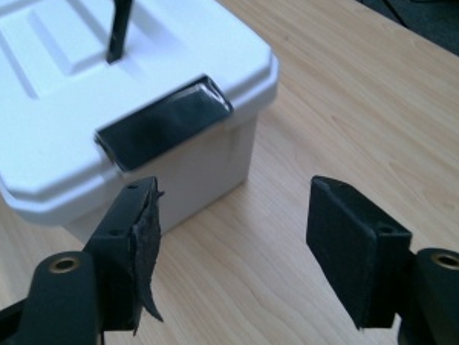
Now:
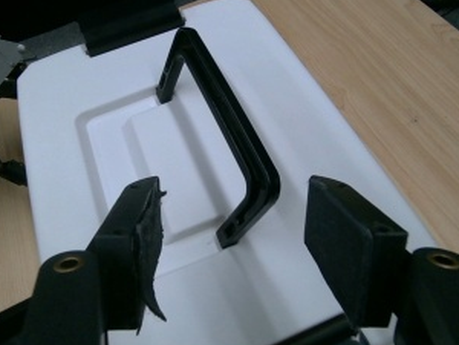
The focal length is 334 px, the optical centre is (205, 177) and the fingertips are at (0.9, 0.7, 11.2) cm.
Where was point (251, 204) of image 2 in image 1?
[118, 14]
